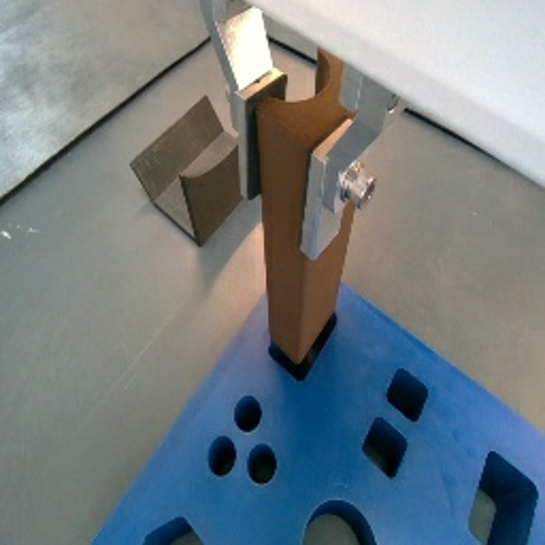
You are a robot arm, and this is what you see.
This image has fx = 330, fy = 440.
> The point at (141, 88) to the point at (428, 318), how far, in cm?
Roughly 45.4 cm.
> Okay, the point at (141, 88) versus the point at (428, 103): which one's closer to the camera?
Looks like the point at (428, 103).
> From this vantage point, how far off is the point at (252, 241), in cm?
35.7 cm from the camera.
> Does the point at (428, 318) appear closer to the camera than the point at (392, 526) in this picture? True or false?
false
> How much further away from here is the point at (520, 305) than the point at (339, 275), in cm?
Looks like 9.3 cm.
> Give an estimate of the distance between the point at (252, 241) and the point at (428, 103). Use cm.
roughly 29.0 cm
